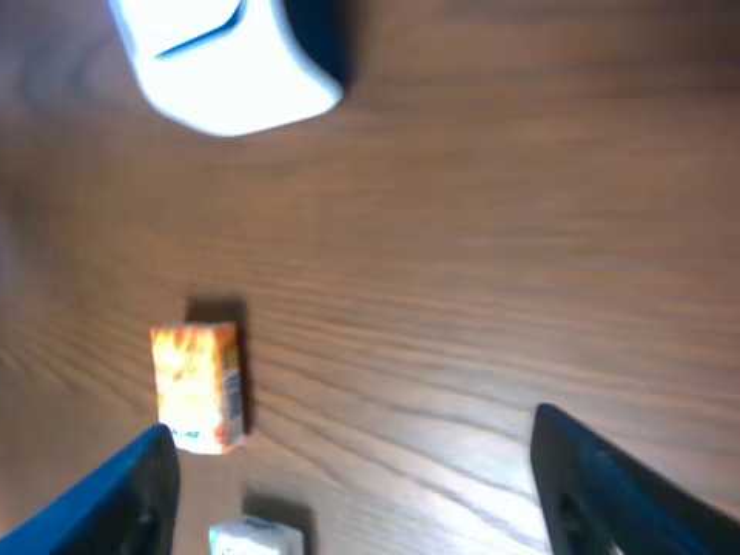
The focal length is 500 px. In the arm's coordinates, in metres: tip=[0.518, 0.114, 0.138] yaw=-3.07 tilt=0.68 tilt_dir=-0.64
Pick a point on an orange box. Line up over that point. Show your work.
Orange box: pixel (196, 347)
Where the gripper would land: (515, 356)
Offset right in the picture ≈ -0.167 m
Offset up in the picture ≈ -0.006 m
Picture right, in the arm's axes = (cos(yaw), sin(yaw)) = (cos(-3.07), sin(-3.07)) = (-0.997, -0.072)
Picture up, in the arm's axes = (-sin(yaw), cos(yaw)) = (0.072, -0.997)
Move = offset right · picture right + offset up · picture up = -0.167 · (-0.997, -0.072) + (-0.006) · (0.072, -0.997) = (0.166, 0.018) m
Target = tip + move = (0.518, 0.114) + (0.166, 0.018) = (0.684, 0.132) m
Distance to move = √(0.166² + 0.018²) = 0.167 m
Lined up before moving (within 0.02 m)? 0.167 ≥ 0.02, so no
